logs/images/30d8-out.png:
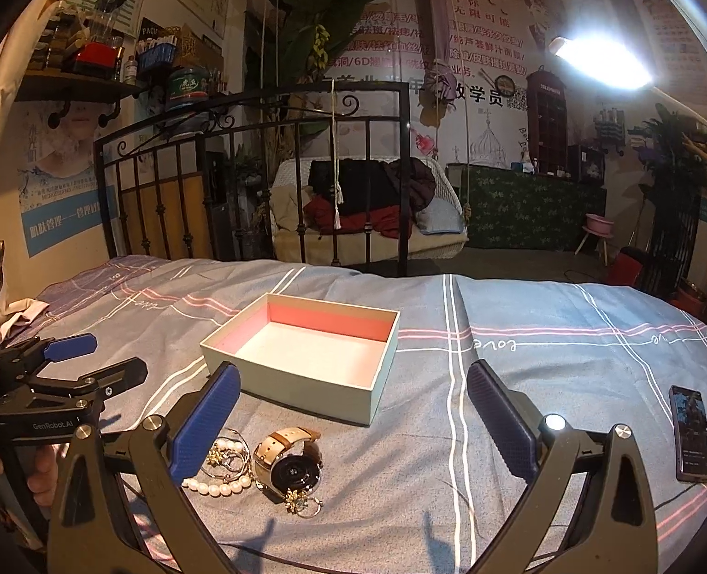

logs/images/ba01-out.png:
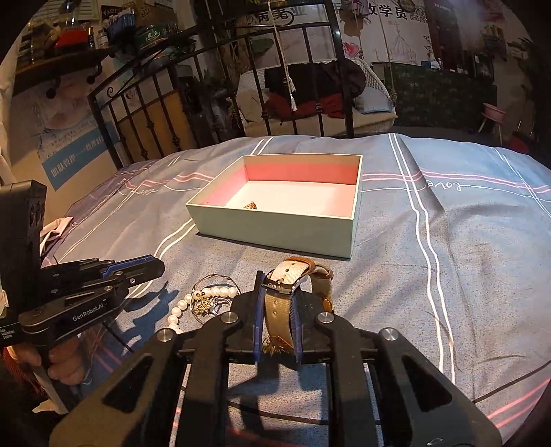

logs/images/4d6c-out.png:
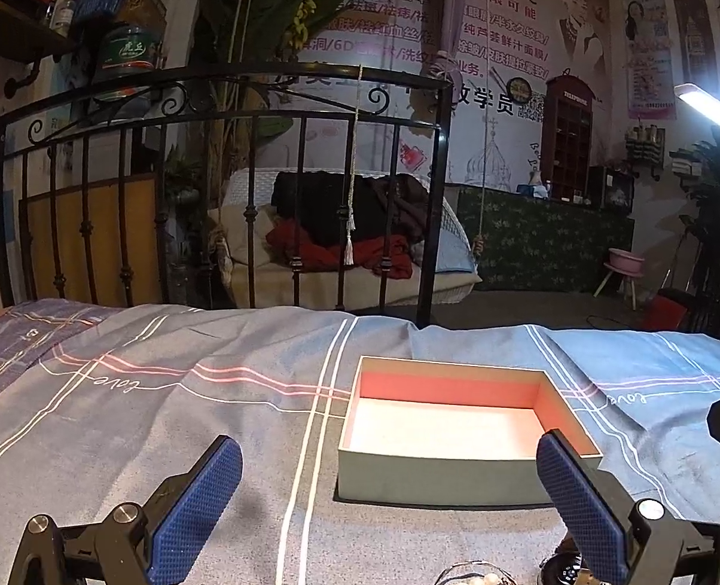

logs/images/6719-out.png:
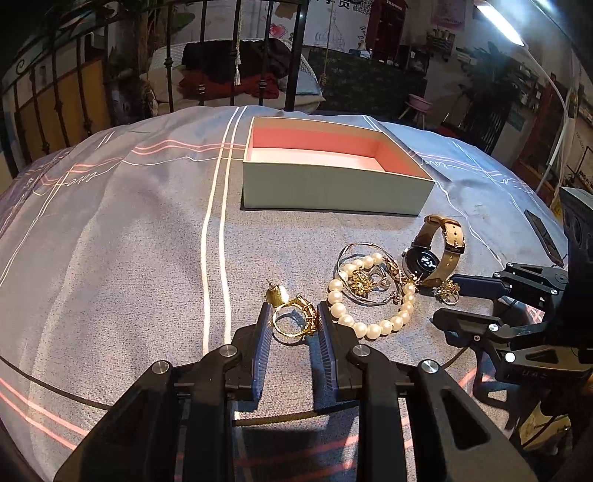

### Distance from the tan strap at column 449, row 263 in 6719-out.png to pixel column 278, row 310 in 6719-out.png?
12.5 centimetres

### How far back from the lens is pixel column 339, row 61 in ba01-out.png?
61.7 centimetres

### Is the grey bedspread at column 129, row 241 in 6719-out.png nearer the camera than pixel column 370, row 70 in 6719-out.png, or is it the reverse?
the grey bedspread at column 129, row 241 in 6719-out.png

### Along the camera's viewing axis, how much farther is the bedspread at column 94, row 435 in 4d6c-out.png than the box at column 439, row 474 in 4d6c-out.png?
3.7 centimetres

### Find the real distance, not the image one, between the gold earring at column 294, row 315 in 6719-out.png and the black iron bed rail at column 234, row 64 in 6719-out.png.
82.1 centimetres

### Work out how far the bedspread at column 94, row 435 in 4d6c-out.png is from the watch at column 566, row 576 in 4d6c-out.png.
39.0 centimetres

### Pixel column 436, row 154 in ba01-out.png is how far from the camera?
30.8 centimetres

